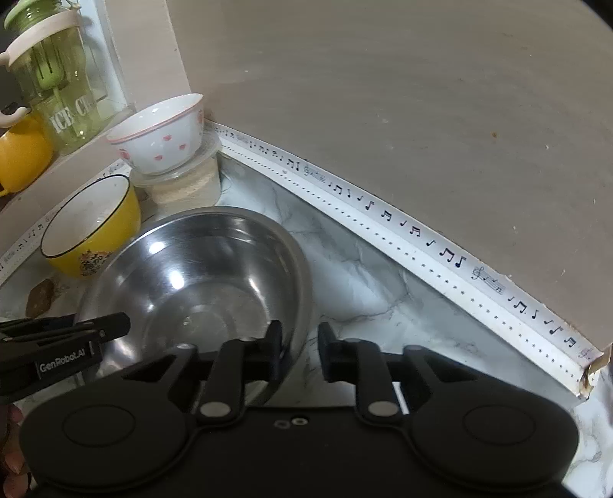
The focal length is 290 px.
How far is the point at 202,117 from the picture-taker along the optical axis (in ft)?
0.838

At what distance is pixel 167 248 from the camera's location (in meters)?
0.206

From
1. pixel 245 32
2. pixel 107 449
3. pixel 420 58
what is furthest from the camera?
pixel 245 32

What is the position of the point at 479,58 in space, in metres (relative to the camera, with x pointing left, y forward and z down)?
(-0.071, 0.076, -0.081)

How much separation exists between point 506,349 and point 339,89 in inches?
7.34

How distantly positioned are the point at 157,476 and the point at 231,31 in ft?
0.894

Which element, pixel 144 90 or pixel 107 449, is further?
pixel 144 90

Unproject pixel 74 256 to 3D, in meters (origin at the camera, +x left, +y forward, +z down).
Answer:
(0.207, 0.202, -0.004)

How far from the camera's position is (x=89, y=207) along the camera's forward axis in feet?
0.928

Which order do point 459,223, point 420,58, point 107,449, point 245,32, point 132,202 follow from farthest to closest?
1. point 132,202
2. point 245,32
3. point 459,223
4. point 420,58
5. point 107,449

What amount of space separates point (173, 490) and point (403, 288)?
0.610 ft

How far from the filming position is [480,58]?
7.5 cm

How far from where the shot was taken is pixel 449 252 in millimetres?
157

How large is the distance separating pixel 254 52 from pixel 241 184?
0.526 ft

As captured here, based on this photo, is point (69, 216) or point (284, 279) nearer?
point (284, 279)

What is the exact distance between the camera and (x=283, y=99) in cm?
19.3

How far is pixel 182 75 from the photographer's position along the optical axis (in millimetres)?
292

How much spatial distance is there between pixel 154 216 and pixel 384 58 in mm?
316

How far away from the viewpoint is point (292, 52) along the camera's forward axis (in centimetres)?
15.2

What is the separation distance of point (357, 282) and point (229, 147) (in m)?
0.205

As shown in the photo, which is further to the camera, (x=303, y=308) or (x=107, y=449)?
(x=303, y=308)

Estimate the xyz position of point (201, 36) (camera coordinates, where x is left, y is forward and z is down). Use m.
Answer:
(0.102, 0.213, -0.230)

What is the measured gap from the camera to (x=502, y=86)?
7.6cm
